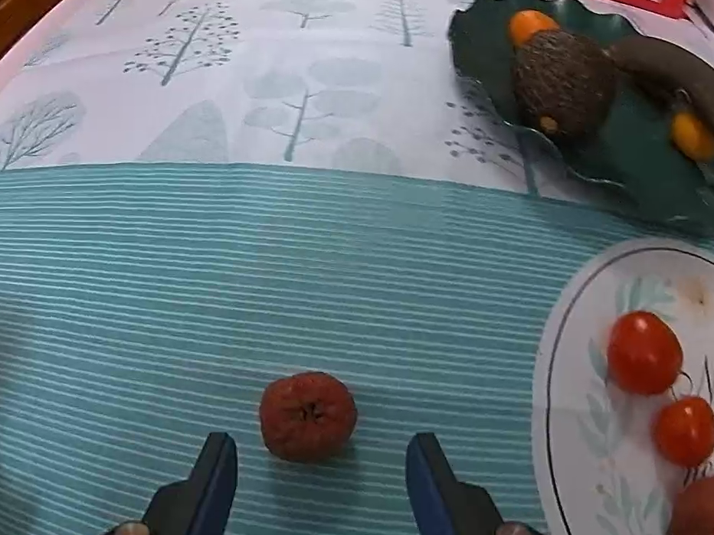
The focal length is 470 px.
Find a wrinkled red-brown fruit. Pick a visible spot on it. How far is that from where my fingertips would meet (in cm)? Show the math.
Where the fingertips would meet: pixel (324, 450), depth ≈ 12.9 cm
Wrinkled red-brown fruit: pixel (309, 416), depth ≈ 14.6 cm
Ahead = object depth − fingertip depth = 14.6 − 12.9 = 1.7 cm
Right of the fingertips ≈ -0.5 cm
Down from the fingertips ≈ -0.7 cm
Straight-line distance = √(ahead² + right² + down²) = √(1.7² + (-0.5)² + (-0.7)²) = 1.9 cm
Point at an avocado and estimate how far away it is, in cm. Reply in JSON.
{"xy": [564, 83], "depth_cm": 18.7}
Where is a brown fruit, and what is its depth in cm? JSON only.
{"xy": [702, 513], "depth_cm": 12.0}
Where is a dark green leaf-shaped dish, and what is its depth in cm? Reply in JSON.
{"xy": [480, 41], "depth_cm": 25.7}
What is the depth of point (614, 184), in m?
0.184
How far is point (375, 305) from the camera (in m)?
0.192
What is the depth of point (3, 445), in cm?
16.9
